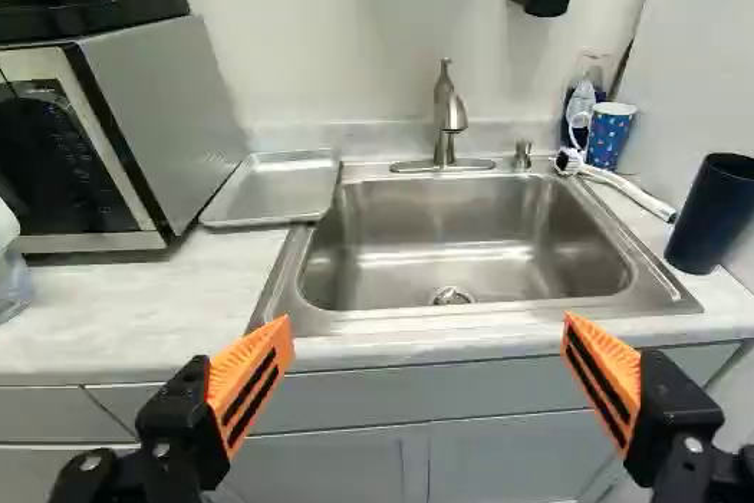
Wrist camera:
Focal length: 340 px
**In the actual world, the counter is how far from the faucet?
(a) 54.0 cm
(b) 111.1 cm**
a

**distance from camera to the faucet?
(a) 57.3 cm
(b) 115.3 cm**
a

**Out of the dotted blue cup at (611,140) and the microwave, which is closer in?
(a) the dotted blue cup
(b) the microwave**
b

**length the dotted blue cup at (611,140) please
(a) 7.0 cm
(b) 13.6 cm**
b

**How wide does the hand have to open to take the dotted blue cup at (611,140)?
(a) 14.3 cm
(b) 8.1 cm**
b

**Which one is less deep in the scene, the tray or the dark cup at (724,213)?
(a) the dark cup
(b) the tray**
a

